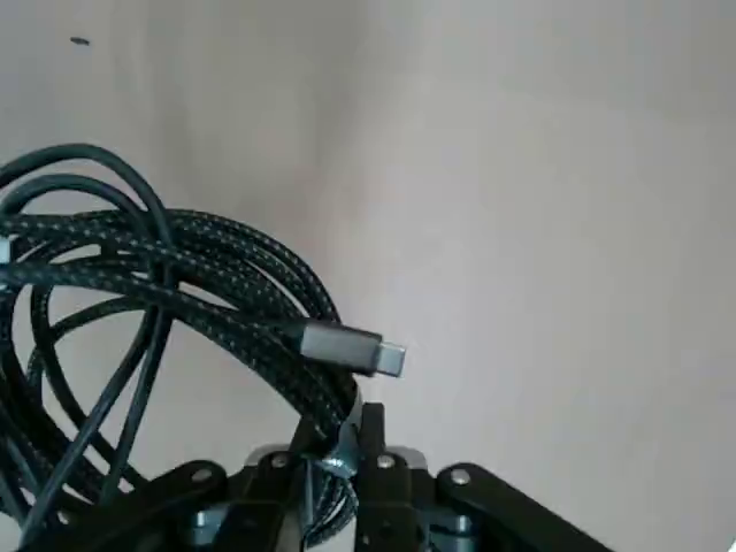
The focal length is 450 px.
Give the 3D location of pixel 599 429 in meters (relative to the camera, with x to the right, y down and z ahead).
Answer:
(0.222, 0.142, 0.427)

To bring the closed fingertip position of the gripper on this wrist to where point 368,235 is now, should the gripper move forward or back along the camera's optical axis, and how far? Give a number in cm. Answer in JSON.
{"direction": "forward", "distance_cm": 20.9}

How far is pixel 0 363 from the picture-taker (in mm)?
147

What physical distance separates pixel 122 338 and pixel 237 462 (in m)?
0.161

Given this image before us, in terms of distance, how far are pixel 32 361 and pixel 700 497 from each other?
0.579 metres

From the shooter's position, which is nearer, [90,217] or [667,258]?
[90,217]

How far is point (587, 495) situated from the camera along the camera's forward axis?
45.5 cm

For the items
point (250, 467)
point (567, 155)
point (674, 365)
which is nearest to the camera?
point (250, 467)

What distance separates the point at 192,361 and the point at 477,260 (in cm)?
26.4

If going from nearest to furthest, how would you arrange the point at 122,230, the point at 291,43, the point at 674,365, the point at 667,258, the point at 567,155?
the point at 122,230
the point at 291,43
the point at 567,155
the point at 667,258
the point at 674,365

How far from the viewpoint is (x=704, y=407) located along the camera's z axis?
416 millimetres

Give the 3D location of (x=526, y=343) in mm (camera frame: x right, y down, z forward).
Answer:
(139, 54, 396)

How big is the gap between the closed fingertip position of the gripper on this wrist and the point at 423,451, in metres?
0.313

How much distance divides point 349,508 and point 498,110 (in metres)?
0.288

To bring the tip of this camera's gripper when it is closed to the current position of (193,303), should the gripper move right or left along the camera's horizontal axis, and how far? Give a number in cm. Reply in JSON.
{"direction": "left", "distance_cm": 4.1}

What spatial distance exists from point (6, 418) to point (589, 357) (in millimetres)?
407

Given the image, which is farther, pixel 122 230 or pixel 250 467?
pixel 122 230

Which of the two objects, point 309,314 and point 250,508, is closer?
point 250,508

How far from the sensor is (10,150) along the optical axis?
1.129 ft

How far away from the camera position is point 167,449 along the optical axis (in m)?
0.431

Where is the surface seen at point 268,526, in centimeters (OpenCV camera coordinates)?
(-1.8, 4.4, 8.1)

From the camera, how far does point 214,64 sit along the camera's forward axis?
0.320m

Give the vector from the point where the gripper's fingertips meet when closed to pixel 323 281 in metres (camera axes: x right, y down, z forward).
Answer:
(-0.031, -0.052, 0.224)

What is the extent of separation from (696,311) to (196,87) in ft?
1.462

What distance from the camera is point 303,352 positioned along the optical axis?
0.126 m

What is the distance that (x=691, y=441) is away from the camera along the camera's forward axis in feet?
1.410

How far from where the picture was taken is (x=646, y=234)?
0.358 metres
